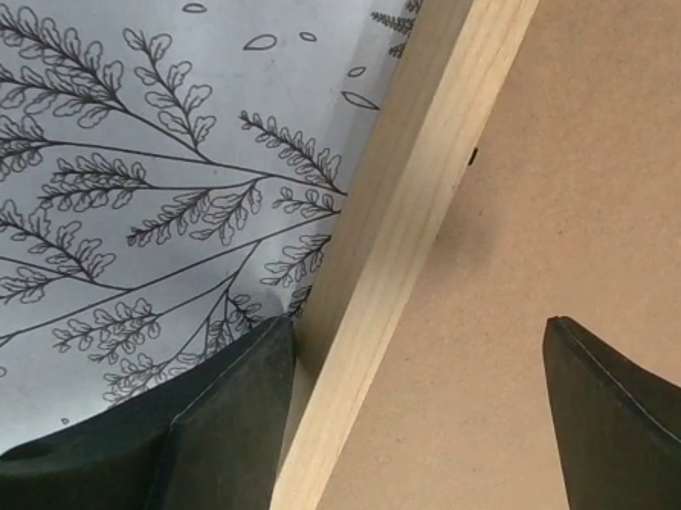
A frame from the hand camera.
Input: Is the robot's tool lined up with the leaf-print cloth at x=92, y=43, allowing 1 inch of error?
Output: No
